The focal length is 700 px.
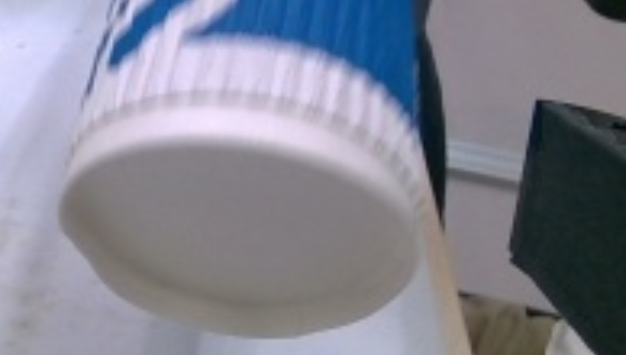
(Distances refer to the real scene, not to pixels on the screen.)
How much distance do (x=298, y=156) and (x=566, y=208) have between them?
3.5 centimetres

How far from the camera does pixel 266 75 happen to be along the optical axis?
0.10m

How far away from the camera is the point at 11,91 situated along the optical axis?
1.030 ft

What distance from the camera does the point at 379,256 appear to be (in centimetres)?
11.4

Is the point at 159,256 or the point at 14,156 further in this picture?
the point at 14,156

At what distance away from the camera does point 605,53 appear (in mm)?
1689

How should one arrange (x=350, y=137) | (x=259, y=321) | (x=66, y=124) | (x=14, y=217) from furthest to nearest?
1. (x=66, y=124)
2. (x=14, y=217)
3. (x=259, y=321)
4. (x=350, y=137)

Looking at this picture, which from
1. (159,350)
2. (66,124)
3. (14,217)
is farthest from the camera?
(66,124)

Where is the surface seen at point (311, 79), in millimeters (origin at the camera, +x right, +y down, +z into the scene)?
(-1, -14, 102)

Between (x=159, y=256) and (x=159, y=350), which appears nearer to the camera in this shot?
(x=159, y=256)

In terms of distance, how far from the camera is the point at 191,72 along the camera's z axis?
100 mm

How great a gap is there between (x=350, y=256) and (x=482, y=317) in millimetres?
291

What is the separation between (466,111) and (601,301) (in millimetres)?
1349

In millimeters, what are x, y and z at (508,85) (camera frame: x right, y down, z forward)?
(385, -190, 1512)

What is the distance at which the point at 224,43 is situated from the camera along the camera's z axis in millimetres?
103

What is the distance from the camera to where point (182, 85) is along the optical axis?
0.10m

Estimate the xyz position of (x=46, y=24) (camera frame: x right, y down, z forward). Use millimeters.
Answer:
(-146, -85, 363)

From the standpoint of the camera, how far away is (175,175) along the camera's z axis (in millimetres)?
100

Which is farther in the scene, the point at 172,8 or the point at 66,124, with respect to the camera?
the point at 66,124

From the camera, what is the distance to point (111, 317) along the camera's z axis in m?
0.24

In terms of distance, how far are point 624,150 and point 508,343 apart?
304mm

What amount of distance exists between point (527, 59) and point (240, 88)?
1.59 meters

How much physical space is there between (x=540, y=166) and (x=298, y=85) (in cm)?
3.5
